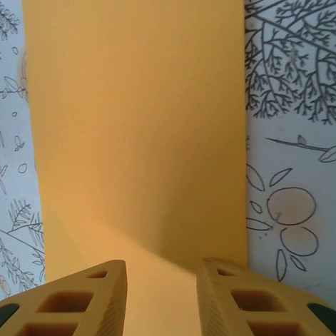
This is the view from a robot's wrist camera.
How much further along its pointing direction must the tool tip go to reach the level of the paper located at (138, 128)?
Approximately 2.8 cm.
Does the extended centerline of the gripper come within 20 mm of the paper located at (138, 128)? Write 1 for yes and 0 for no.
0
